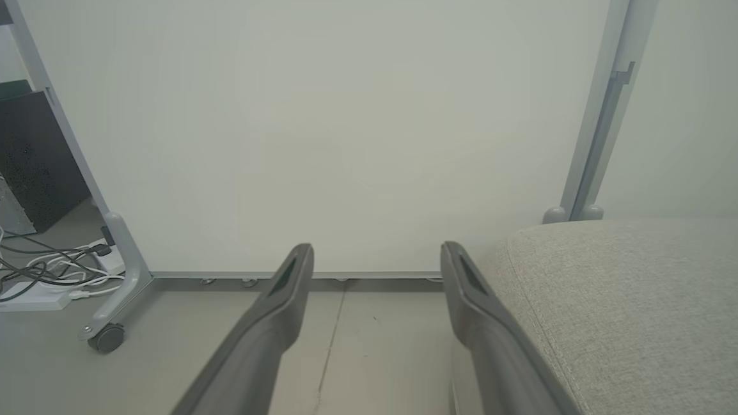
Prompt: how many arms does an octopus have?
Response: an octopus has eight arms.

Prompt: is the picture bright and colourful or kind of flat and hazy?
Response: it looks flat and hazy, with soft, muted light.

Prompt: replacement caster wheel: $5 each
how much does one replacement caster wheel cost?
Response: a replacement caster wheel costs $5.

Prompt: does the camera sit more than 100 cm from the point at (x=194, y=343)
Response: No

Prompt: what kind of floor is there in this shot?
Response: a smooth, pale grey floor

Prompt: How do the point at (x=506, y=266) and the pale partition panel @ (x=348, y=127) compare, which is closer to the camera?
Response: That's the point at (x=506, y=266).

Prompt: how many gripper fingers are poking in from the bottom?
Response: two of them

